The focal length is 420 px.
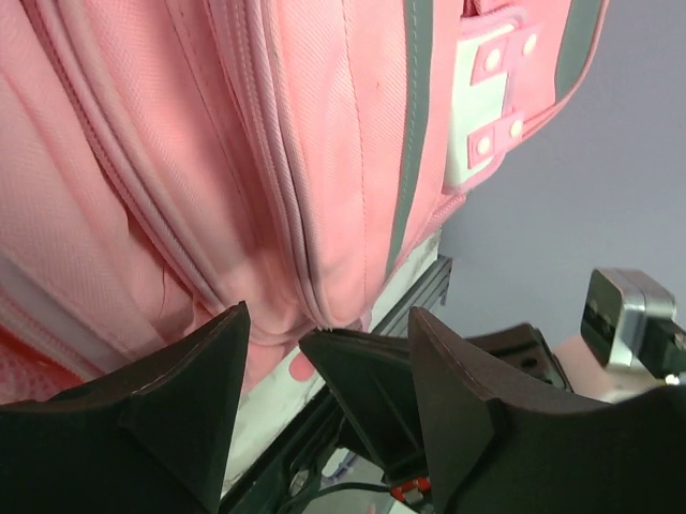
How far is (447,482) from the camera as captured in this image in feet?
0.29

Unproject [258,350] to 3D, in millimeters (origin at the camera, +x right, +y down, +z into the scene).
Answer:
(-41, 41, 196)

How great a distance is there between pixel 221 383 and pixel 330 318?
0.08 meters

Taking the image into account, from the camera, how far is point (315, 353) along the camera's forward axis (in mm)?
224

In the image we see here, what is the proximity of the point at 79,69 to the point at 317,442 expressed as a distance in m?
0.39

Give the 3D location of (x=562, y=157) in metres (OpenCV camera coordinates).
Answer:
(0.264, -0.128, 0.510)

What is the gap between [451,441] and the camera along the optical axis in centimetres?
8.7

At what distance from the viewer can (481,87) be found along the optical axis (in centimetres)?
25.7

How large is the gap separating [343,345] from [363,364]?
0.01m

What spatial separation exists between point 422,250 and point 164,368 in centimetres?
47.5

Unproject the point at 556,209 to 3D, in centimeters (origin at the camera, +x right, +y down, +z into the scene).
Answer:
(27.2, -6.8, 54.1)

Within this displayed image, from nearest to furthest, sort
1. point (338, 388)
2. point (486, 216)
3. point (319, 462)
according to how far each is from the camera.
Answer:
point (338, 388)
point (319, 462)
point (486, 216)

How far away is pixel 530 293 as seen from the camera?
615 mm

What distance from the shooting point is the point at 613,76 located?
1.466 feet

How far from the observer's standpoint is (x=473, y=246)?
0.63m

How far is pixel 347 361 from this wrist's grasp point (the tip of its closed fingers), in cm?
7.9

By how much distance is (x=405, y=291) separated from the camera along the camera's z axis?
21.01 inches

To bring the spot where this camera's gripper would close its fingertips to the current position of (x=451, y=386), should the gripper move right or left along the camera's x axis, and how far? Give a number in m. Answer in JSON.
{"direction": "right", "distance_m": 0.028}

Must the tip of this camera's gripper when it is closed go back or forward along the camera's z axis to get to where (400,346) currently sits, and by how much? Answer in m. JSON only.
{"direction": "forward", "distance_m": 0.073}

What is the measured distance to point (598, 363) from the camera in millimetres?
204

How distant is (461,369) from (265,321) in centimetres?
10.8

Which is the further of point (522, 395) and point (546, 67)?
point (546, 67)

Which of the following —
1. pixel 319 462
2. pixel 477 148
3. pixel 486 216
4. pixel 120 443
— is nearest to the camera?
pixel 120 443

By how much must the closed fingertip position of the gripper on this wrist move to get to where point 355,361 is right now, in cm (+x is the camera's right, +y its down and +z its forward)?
(1.1, 3.3, 7.0)

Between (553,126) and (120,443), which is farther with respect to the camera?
(553,126)

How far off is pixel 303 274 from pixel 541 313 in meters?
0.56
